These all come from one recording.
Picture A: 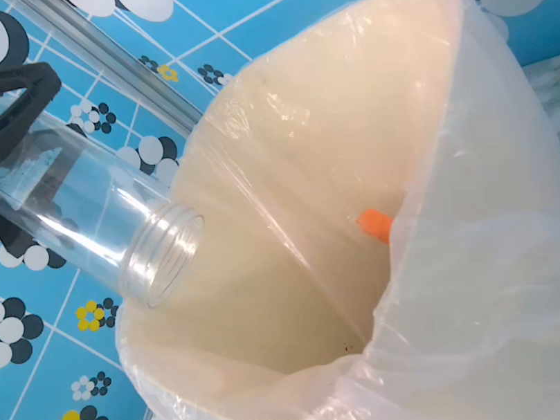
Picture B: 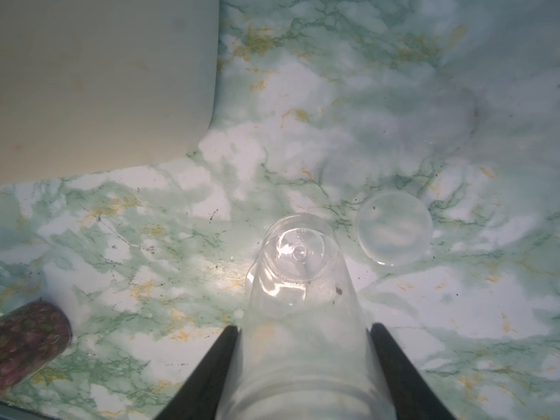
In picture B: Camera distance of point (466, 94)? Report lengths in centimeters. roughly 15.4 cm
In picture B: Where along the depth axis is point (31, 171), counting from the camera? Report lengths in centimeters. roughly 9.9 cm
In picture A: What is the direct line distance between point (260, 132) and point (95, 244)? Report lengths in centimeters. roughly 16.2 cm
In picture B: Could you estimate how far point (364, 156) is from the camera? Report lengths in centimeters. roughly 17.5 cm
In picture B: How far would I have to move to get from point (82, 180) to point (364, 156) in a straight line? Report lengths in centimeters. roughly 25.1 cm
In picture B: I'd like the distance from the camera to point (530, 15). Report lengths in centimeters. roughly 13.9 cm
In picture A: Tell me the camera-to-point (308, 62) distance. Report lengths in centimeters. roughly 29.9 cm
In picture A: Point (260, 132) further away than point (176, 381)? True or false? true
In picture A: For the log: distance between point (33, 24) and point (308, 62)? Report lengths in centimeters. roughly 58.3 cm
